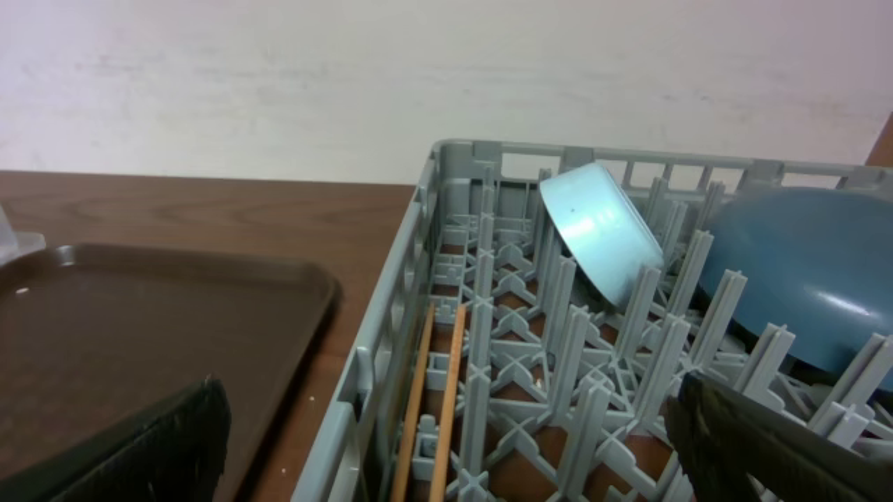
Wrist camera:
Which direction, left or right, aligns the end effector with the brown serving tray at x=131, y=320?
left

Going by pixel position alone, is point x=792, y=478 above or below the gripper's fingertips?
below

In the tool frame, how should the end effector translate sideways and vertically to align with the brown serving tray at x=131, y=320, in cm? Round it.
left 25 centimetres and down 13 centimetres

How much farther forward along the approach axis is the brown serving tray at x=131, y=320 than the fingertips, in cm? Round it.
23 centimetres

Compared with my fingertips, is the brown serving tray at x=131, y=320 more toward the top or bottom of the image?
top

